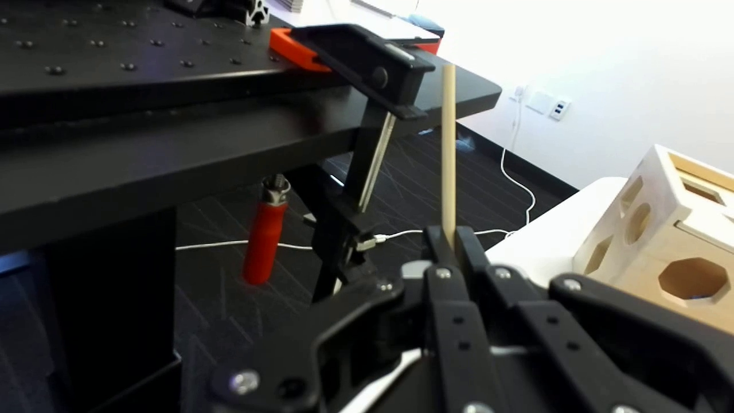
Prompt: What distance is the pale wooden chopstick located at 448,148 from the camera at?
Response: ~0.16 metres.

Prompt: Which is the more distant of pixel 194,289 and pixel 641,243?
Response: Pixel 194,289.

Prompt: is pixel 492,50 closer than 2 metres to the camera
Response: No.

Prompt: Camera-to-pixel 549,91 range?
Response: ~2.77 metres.

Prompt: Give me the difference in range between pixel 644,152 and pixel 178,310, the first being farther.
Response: ~1.24 metres.

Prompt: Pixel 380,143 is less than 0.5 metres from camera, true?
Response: Yes.

